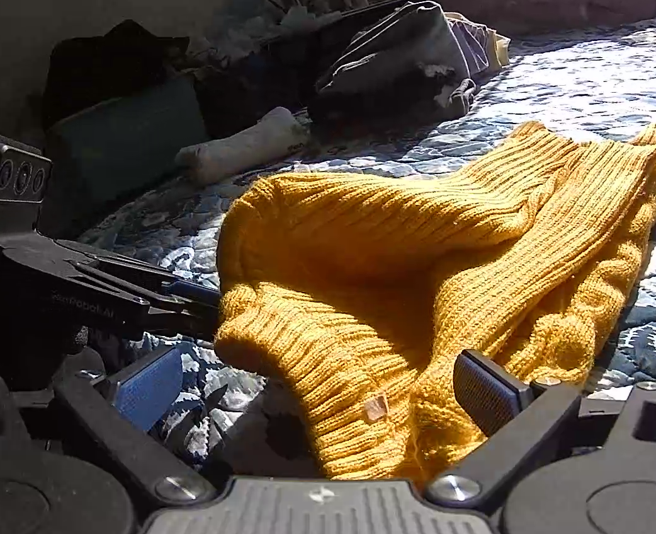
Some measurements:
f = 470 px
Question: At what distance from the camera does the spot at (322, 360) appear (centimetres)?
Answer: Approximately 19.9 centimetres.

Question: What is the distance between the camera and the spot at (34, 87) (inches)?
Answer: 54.0 inches from the camera.

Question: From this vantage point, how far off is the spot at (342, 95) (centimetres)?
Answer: Somewhere near 69.3 centimetres.

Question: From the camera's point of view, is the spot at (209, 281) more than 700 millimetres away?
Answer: no

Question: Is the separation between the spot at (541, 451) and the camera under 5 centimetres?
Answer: no

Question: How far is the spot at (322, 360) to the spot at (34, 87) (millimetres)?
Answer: That's roughly 1724 millimetres.

